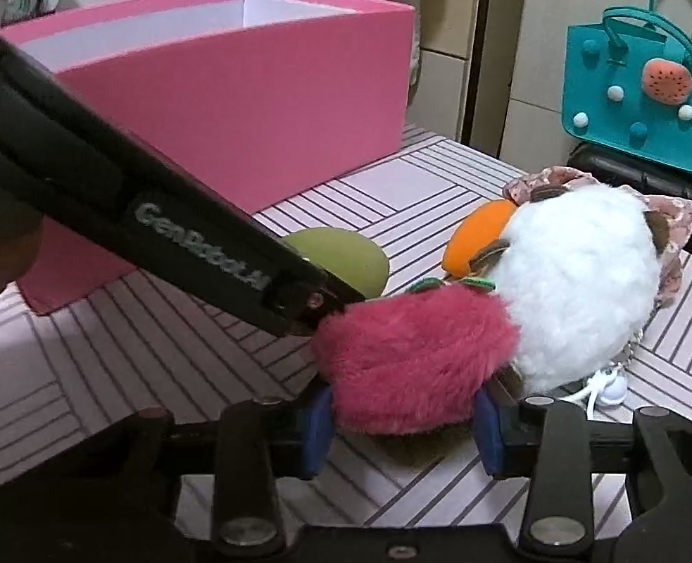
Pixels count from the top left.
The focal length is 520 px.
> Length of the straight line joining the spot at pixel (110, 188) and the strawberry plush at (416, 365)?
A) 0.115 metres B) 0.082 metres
B
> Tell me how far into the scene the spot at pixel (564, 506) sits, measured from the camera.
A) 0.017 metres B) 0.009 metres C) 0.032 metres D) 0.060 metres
D
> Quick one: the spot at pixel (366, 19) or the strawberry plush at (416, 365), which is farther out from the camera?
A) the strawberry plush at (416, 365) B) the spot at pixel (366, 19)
B
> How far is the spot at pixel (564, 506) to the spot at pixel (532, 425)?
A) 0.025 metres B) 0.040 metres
B
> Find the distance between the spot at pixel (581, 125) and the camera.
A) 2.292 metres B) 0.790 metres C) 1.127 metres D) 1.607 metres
B
